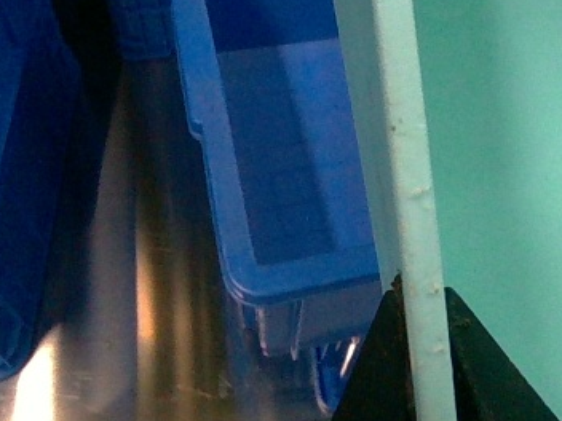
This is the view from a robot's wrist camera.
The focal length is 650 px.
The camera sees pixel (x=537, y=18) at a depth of 16.2 cm.
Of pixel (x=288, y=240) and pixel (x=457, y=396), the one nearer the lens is pixel (x=457, y=396).
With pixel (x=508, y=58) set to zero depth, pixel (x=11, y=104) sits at 45.1 cm.
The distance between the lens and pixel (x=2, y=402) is 65.6 cm.
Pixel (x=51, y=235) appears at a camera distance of 74.0 cm.
